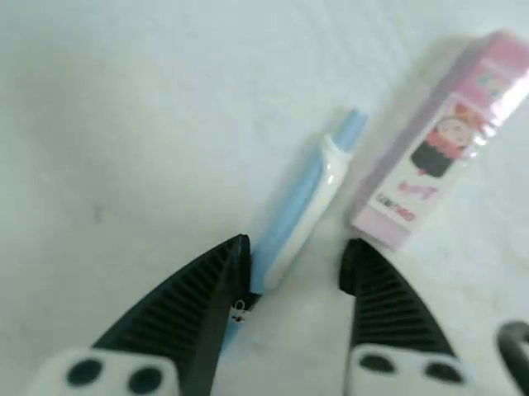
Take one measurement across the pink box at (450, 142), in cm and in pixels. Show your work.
Actual size ≈ 2.0 cm
Edges: (415, 116), (472, 158)
Size in pixels = √((472 - 415)² + (158 - 116)²) = 71 px
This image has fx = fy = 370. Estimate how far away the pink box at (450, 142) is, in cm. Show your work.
Depth = focal length · actual size / size in pixels = 370 · 2.0 / 71 = 10.4 cm
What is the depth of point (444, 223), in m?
0.122
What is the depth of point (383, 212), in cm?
11.7
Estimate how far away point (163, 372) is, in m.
0.076
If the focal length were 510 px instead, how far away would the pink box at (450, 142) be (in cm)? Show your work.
Depth = focal length · actual size / size in pixels = 510 · 2.0 / 71 = 14.4 cm
